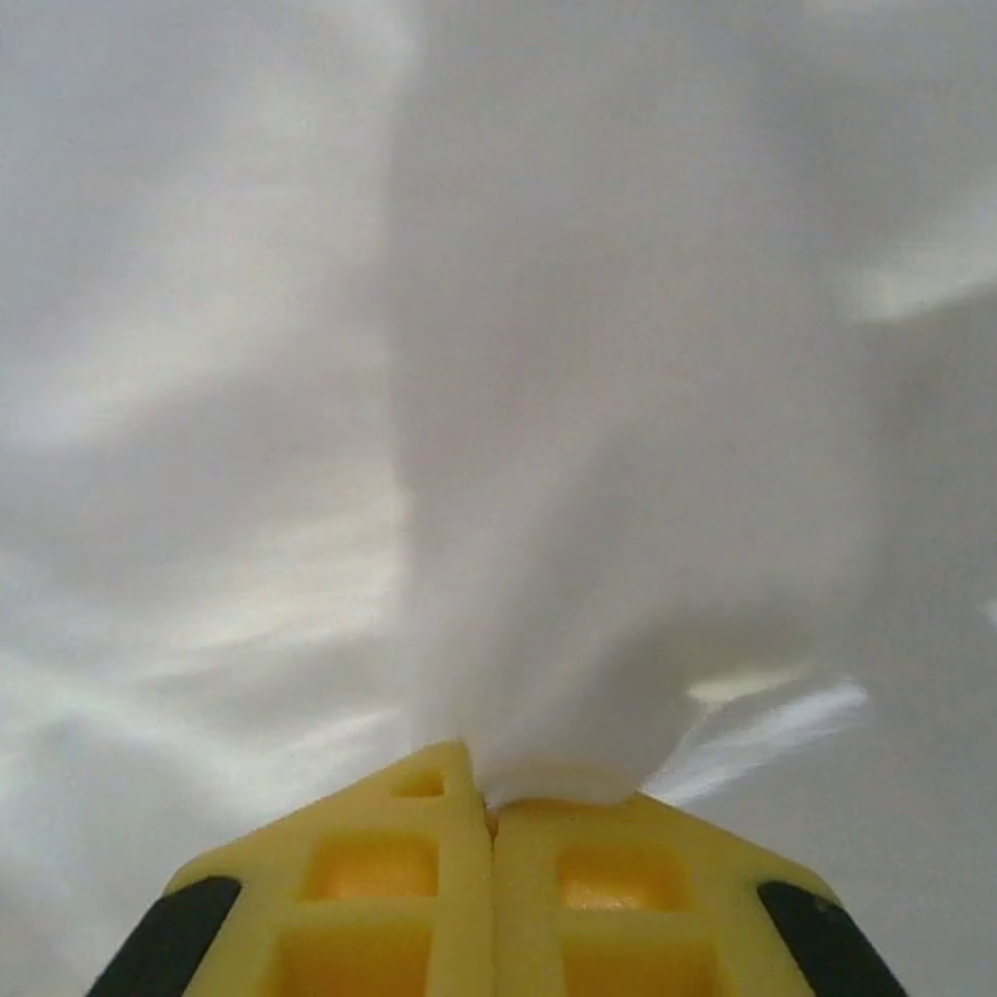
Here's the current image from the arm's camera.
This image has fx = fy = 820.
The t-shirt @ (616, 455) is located 52mm from the end effector's fingertips.
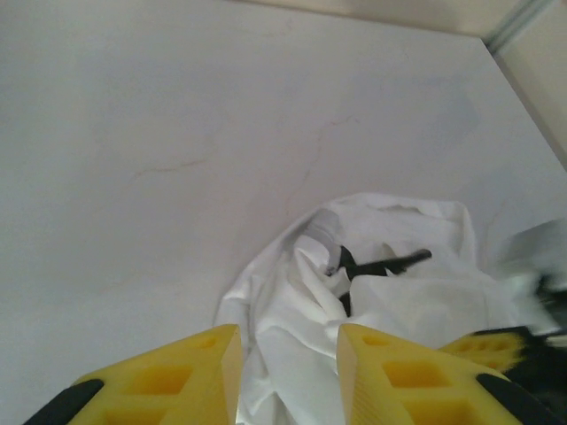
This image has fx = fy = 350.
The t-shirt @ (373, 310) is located 199mm from the end effector's fingertips.
